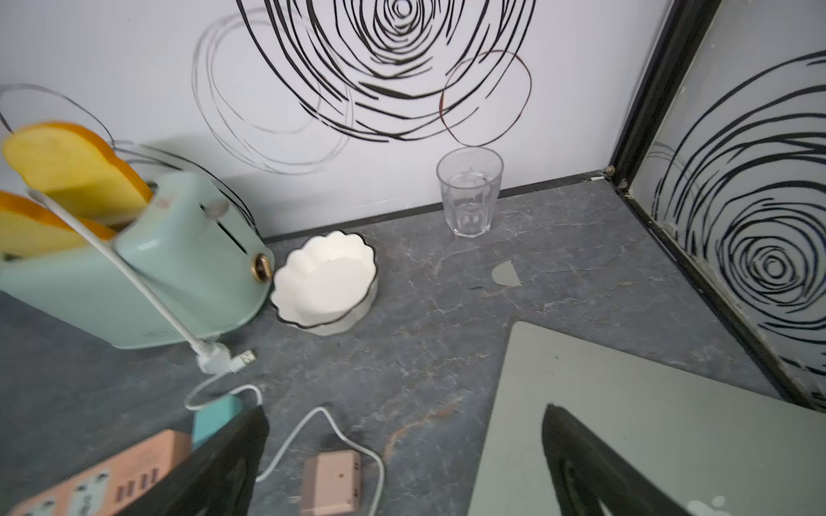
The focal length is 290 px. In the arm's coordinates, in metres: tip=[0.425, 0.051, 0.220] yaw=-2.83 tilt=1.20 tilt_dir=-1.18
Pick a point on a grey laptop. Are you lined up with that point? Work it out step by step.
Grey laptop: at (729, 448)
Spot straight below the gripper: (458, 492)
Error right in the picture ≈ 0.210 m
Error up in the picture ≈ 0.022 m
Picture right, in the arm's axes = (cos(yaw), sin(yaw)) = (cos(-2.83), sin(-2.83)) = (-0.952, -0.307)
Picture up, in the arm's axes = (-sin(yaw), cos(yaw)) = (0.307, -0.952)
Move = error right * picture right + error up * picture up = 0.210 * (-0.952, -0.307) + 0.022 * (0.307, -0.952) = (-0.193, -0.085) m
Goal = tip + move = (0.425, 0.051) + (-0.193, -0.085) = (0.232, -0.034) m
Distance to move = sqrt((-0.193)^2 + (-0.085)^2) = 0.211 m
Lined up (within 0.02 m)? 0.211 >= 0.02, so no
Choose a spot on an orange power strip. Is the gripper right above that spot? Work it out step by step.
Orange power strip: at (101, 489)
Spot straight below the gripper: (458, 492)
Error right in the picture ≈ -0.329 m
Error up in the picture ≈ 0.001 m
Picture right, in the arm's axes = (cos(yaw), sin(yaw)) = (cos(-2.83), sin(-2.83)) = (-0.952, -0.307)
Picture up, in the arm's axes = (-sin(yaw), cos(yaw)) = (0.307, -0.952)
Move = error right * picture right + error up * picture up = -0.329 * (-0.952, -0.307) + 0.001 * (0.307, -0.952) = (0.314, 0.100) m
Goal = tip + move = (0.425, 0.051) + (0.314, 0.100) = (0.739, 0.151) m
Distance to move = sqrt(0.314^2 + 0.100^2) = 0.330 m
Lined up (within 0.02 m)? 0.330 >= 0.02, so no
